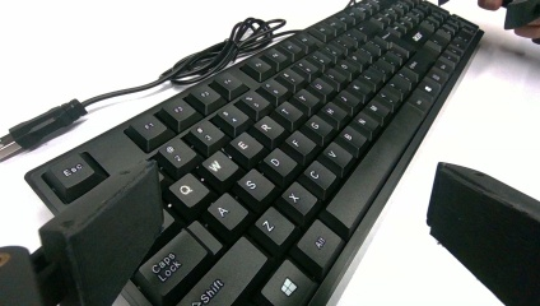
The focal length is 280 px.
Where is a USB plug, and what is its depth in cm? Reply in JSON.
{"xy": [24, 137], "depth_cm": 13.8}
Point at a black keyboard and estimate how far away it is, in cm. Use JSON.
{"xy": [282, 144], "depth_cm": 15.3}
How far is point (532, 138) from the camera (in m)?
0.229
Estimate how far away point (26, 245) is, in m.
0.116
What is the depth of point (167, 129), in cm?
14.1
